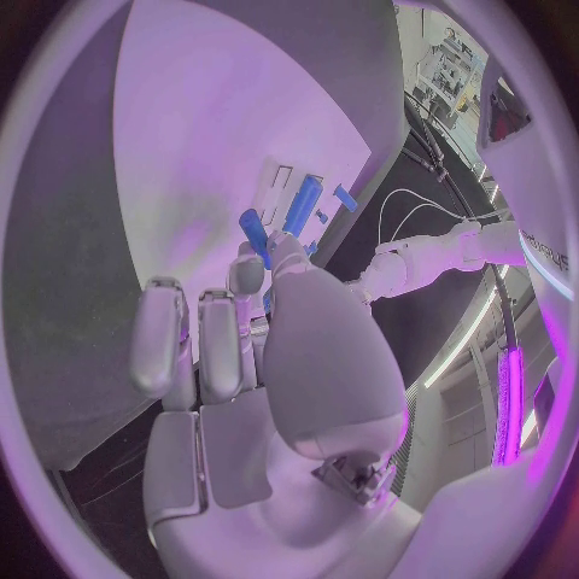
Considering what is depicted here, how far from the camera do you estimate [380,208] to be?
63.1cm

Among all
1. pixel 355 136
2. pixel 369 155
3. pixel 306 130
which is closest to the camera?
pixel 306 130

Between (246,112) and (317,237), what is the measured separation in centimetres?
30.6

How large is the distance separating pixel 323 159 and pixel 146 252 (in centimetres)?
20.4

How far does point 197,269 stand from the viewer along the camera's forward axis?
14.3cm

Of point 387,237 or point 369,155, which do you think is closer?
point 369,155

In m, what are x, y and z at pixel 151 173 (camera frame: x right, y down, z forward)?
(-0.072, -0.051, 0.062)

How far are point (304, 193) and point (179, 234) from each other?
122 mm

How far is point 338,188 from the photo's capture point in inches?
9.72

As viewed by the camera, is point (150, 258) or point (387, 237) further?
point (387, 237)

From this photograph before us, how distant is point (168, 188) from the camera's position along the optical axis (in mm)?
76

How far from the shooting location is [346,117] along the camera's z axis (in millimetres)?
148

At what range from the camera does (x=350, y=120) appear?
0.512ft

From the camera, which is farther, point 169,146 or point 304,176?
point 304,176

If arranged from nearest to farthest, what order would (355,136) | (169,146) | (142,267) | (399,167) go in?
(169,146) < (142,267) < (355,136) < (399,167)

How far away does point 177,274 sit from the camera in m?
0.126

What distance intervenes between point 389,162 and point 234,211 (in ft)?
1.953

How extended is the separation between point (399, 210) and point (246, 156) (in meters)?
0.754

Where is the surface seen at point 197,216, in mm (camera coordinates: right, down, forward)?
(-65, -43, 107)

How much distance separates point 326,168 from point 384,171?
0.480 meters

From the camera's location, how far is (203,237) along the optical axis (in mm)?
124

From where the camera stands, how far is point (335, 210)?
0.346 m

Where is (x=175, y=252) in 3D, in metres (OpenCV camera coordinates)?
(-0.086, -0.023, 0.110)
